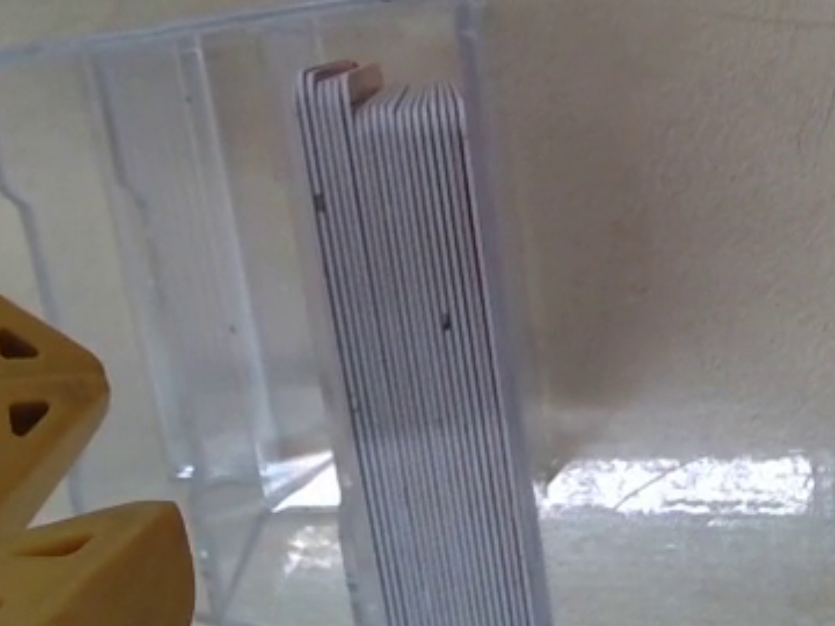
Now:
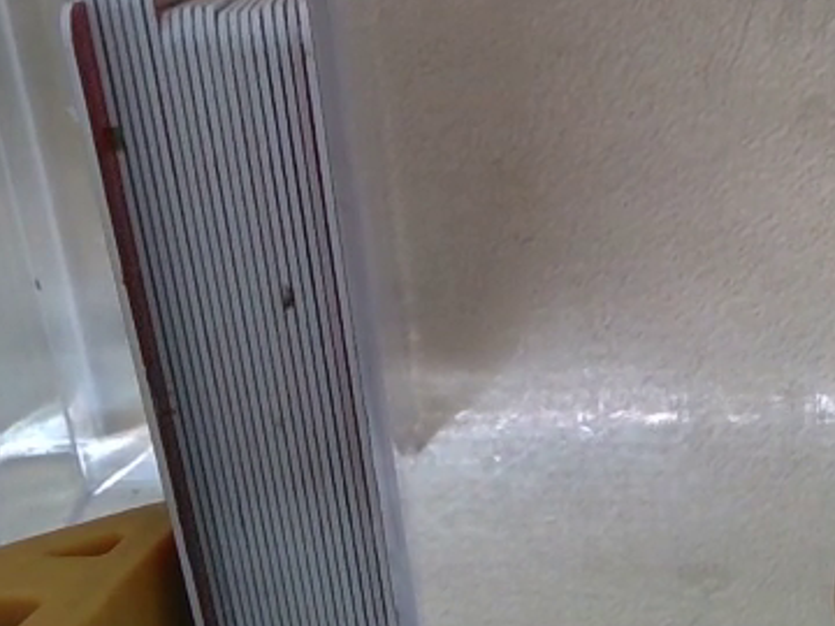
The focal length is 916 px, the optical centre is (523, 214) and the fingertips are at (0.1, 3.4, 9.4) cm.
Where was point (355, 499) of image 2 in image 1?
[498, 487]
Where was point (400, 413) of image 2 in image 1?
[533, 446]
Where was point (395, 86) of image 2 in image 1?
[527, 158]
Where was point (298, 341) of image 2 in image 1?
[453, 356]
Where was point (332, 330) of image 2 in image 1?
[481, 347]
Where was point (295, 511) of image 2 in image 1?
[450, 495]
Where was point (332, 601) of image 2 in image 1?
[480, 574]
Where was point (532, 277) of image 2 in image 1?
[648, 323]
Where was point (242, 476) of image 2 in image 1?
[408, 464]
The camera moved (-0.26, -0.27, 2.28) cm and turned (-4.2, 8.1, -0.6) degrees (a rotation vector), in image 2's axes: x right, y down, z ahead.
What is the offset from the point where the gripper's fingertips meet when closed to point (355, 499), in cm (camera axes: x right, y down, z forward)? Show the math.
Same point in image 1: (498, 487)
Lens distortion: small
Corrected for the turn = (498, 487) rotated by (4.2, -8.1, 0.6) degrees = (366, 418)
Shift in y = 418 − 499 = -81 px
Pixels from centre = 418 − 214 = 204 px
Depth = (focal length × move down − pixels from centre × move ahead) / shift = (916 × (-0.27) − 204 × 2.28) / (-81) = (-247.32 − 465.12) / (-81) = -712.44 / (-81) = 8.8 cm
Right of the camera = (x − centre x) × depth / focal length = (355 − 523) × 8.8 / 916 = -1.6 cm
Down from the camera = (y − centre y) × depth / focal length = (499 − 214) × 8.8 / 916 = 2.7 cm
From the fingertips = (right, down, depth) − fingertips = (-1.6, 2.7, 8.8) − (0.1, 3.4, 9.4) = (-1.7, -0.7, -0.6) cm
Would the fingertips close on that exact spot? yes
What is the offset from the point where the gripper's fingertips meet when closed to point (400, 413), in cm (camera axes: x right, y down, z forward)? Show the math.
Same point in image 1: (533, 446)
Lens distortion: small
Corrected for the turn = (533, 446) rotated by (4.2, -8.1, 0.6) degrees = (402, 377)
Shift in y = 377 − 413 = -36 px
Pixels from centre = 377 − 214 = 163 px
Depth = (focal length × move down − pixels from centre × move ahead) / shift = (916 × (-0.27) − 163 × 2.28) / (-36) = (-247.32 − 371.64) / (-36) = -618.96 / (-36) = 17.2 cm
Right of the camera = (x − centre x) × depth / focal length = (400 − 523) × 17.2 / 916 = -2.3 cm
Down from the camera = (y − centre y) × depth / focal length = (413 − 214) × 17.2 / 916 = 3.7 cm
From the fingertips = (right, down, depth) − fingertips = (-2.3, 3.7, 17.2) − (0.1, 3.4, 9.4) = (-2.4, 0.3, 7.8) cm
Would the fingertips close on that exact spot? no
